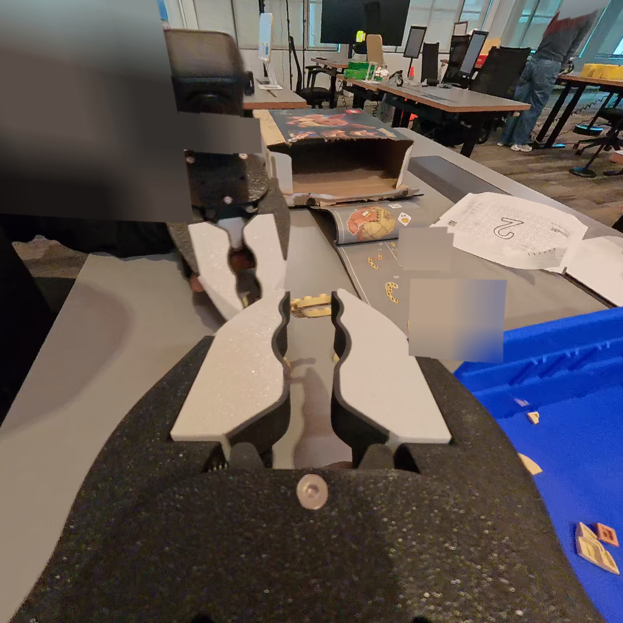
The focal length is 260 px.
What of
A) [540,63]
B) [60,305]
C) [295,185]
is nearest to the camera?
[60,305]

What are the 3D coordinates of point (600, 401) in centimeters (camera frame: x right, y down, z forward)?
(23.0, 7.2, 20.9)

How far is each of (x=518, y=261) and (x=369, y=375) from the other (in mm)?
355

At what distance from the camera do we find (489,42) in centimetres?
352.3

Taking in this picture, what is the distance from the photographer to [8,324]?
0.767 feet

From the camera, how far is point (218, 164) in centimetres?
20.6

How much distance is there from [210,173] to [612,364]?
31.8 centimetres

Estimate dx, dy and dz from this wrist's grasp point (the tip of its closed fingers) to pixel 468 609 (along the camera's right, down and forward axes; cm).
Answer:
(2.3, 5.3, -10.6)

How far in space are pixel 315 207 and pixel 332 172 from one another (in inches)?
7.24

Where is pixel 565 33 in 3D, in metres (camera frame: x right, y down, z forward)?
(2.404, -2.625, 2.472)

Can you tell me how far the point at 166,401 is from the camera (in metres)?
0.070

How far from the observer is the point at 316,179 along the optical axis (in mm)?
515

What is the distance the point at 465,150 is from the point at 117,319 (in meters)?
2.938

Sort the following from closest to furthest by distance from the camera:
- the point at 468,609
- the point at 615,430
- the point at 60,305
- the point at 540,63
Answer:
1. the point at 468,609
2. the point at 615,430
3. the point at 60,305
4. the point at 540,63

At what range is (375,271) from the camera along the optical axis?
12.50 inches

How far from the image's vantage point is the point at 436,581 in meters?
0.040

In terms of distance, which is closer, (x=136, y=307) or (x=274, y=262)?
(x=274, y=262)

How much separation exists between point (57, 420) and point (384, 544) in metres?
0.252

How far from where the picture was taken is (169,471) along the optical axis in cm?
5.6

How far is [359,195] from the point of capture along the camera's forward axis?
42.3 centimetres

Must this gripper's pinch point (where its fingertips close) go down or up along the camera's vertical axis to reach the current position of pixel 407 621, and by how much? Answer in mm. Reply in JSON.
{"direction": "down", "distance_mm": 53}

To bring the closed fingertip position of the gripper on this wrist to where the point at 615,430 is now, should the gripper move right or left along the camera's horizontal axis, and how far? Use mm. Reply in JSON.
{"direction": "right", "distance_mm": 226}

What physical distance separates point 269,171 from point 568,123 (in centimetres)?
657.7

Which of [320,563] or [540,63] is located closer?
[320,563]

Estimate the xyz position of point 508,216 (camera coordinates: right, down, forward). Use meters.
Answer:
(0.292, -0.140, 0.387)

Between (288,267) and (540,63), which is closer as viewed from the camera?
(288,267)

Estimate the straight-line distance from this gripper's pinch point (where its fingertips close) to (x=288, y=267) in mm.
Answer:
188
